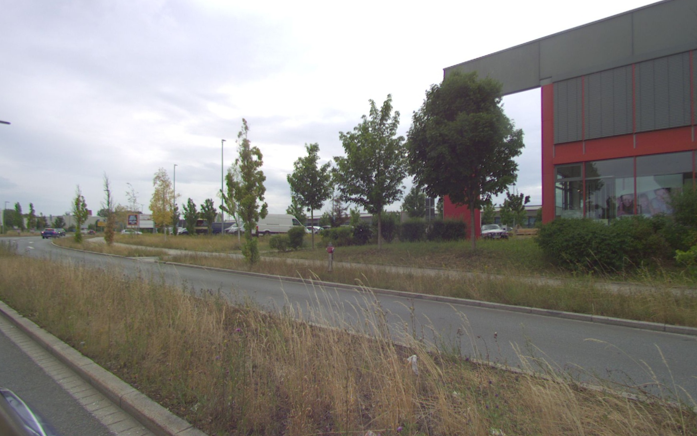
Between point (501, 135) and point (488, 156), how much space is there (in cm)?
105

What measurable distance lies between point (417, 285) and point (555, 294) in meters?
3.30

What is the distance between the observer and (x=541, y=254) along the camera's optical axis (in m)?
16.0

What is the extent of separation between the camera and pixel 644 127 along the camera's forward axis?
19.3m

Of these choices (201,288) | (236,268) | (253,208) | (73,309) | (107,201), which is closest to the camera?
(73,309)

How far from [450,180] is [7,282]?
15.1 meters

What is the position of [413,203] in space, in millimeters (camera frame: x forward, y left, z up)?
(48376, -7890, 1628)

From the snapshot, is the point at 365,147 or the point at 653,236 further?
the point at 365,147

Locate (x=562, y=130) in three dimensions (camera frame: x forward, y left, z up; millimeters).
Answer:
(21765, -11679, 4613)

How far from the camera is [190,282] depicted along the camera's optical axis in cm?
1215

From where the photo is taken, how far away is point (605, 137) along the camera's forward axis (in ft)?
67.1

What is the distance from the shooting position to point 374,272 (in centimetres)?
1339

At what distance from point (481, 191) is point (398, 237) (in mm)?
10047

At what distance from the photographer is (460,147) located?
15384 millimetres

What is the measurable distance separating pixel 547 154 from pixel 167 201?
3342 cm

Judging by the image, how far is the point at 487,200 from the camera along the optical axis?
686 inches

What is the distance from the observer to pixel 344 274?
12.6 metres

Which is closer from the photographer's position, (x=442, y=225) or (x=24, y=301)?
(x=24, y=301)

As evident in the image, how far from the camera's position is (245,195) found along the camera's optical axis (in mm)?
16759

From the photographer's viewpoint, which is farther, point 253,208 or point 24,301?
point 253,208

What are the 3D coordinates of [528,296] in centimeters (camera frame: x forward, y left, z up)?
(864, -392, -166)

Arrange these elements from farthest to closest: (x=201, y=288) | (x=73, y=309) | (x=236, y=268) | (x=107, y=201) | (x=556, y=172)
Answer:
(x=107, y=201) > (x=556, y=172) > (x=236, y=268) > (x=201, y=288) > (x=73, y=309)

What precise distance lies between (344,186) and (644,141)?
1485 cm
